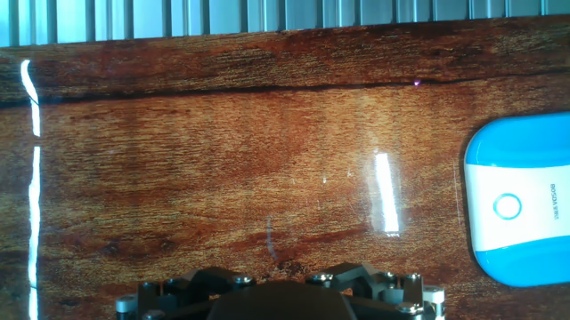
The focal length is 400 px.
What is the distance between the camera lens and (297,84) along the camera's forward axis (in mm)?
420

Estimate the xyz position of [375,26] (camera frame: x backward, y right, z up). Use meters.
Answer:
(-0.421, 0.092, 0.136)

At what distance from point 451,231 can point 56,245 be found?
40.8cm

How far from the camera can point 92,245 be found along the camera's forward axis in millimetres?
413

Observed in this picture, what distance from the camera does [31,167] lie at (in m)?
0.411

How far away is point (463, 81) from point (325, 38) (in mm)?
151

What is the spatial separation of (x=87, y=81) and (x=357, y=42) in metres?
0.281

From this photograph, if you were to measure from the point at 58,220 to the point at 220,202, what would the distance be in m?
0.165

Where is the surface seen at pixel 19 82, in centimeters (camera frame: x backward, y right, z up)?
(-41.1, -27.3, 7.5)

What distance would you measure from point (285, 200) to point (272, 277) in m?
0.082

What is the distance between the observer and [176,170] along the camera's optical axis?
16.39 inches

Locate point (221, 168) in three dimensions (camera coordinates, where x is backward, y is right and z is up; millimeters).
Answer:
(-418, -69, -13)

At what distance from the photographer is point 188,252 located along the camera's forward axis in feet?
1.367

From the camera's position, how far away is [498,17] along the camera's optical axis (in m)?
0.424

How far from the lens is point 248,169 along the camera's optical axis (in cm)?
41.8

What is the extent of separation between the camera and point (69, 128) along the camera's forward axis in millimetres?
413

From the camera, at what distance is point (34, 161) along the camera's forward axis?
0.411 meters

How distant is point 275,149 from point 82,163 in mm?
198
